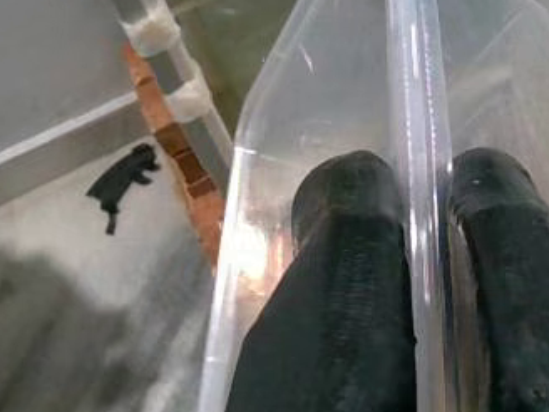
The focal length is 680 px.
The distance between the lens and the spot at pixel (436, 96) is 9.9 cm.
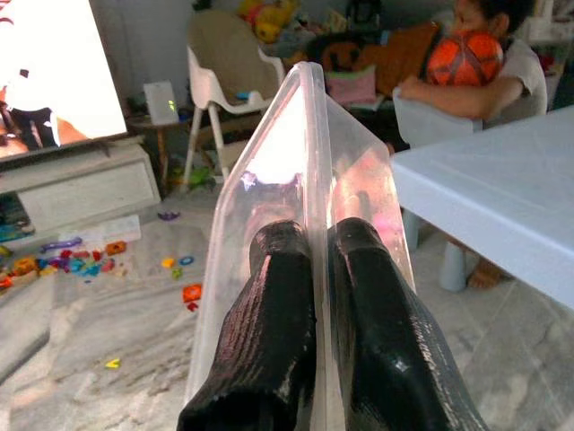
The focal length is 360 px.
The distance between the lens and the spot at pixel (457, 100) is 86.6 cm.
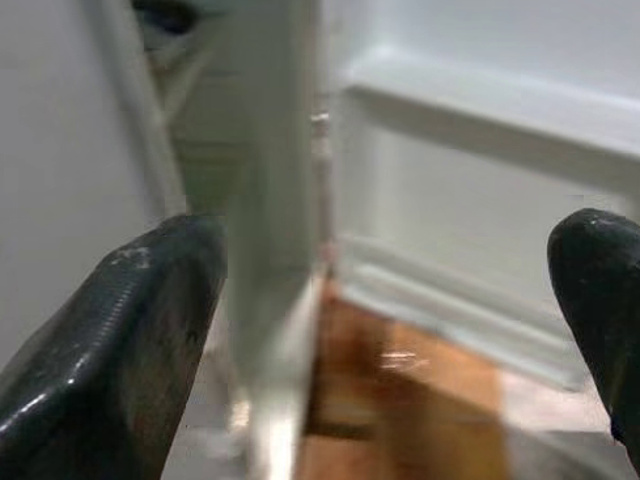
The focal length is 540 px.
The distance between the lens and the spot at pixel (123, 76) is 19.4 cm.
